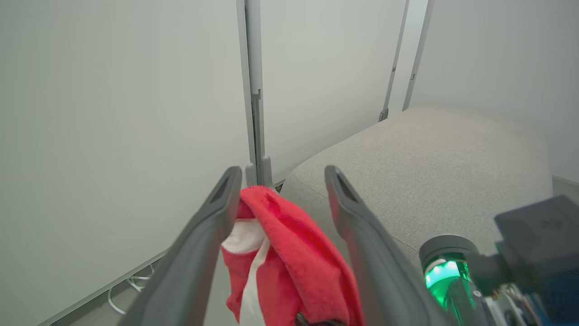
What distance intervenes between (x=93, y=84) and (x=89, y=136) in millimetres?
108

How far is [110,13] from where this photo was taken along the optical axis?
404mm

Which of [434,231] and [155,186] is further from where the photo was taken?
[155,186]

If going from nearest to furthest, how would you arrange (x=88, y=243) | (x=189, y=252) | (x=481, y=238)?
1. (x=189, y=252)
2. (x=481, y=238)
3. (x=88, y=243)

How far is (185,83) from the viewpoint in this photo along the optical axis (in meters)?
0.553

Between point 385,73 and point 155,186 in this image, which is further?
point 385,73

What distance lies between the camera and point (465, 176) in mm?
514

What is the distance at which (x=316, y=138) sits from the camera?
42.14 inches

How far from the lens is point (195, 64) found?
0.554m

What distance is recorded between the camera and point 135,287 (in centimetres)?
63.9

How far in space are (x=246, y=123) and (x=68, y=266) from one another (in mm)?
589

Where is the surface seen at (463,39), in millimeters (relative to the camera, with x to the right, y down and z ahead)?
(911, -612, 1101)

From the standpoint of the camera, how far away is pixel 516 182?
49.9 cm

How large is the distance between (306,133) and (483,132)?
2.153 ft

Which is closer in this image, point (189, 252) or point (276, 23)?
point (189, 252)

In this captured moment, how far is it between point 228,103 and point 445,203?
60.7 cm

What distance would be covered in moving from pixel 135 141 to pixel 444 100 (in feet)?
4.999

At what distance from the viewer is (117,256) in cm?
57.4

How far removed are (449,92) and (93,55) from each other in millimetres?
1561

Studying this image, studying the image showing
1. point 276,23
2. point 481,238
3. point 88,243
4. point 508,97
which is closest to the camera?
point 481,238

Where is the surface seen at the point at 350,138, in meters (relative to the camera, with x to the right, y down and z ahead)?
(0.212, -0.061, 0.758)

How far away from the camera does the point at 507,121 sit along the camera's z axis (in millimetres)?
881

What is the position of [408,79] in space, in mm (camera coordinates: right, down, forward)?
(758, -493, 1380)
